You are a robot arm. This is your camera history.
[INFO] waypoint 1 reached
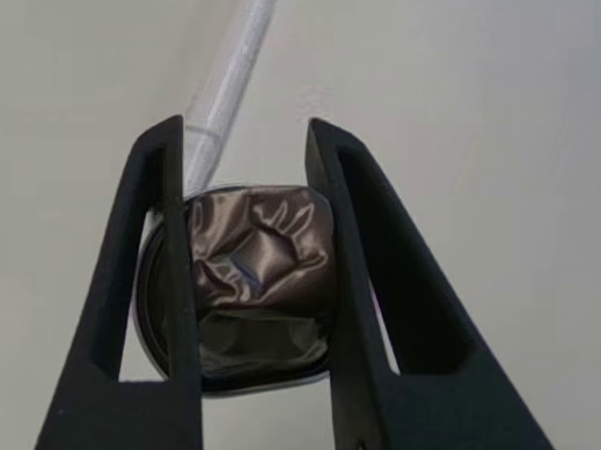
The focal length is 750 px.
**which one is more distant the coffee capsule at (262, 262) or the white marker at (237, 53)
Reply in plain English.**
From the camera's viewpoint, the farther of the coffee capsule at (262, 262) and the white marker at (237, 53) is the white marker.

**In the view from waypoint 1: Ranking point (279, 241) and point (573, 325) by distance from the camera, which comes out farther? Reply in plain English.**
For point (279, 241) versus point (573, 325), the deeper object is point (573, 325).

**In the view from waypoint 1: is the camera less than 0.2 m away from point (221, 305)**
Yes.

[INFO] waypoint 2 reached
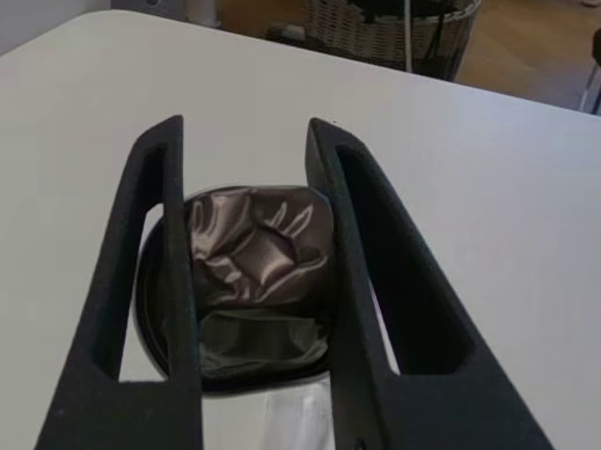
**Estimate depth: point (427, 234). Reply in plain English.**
The distance between the lens and point (427, 234) is 0.310 m.

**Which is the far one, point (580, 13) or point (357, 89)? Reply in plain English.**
Of point (580, 13) and point (357, 89), the more remote from the camera is point (580, 13).

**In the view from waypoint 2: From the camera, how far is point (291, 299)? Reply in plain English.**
The photo places point (291, 299) at a depth of 0.103 m.

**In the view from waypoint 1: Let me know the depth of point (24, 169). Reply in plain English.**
Measured from the camera, point (24, 169) is 0.274 m away.

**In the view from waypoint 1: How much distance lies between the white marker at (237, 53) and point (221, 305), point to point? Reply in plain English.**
The vector from the white marker at (237, 53) to point (221, 305) has a length of 0.220 m.

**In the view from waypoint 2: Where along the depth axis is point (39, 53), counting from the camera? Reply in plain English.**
From the lens, point (39, 53) is about 0.432 m away.

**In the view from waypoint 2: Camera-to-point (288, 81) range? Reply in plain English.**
Measured from the camera, point (288, 81) is 0.421 m away.

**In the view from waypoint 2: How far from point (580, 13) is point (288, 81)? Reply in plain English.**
The actual distance between point (288, 81) and point (580, 13) is close to 2.186 m.

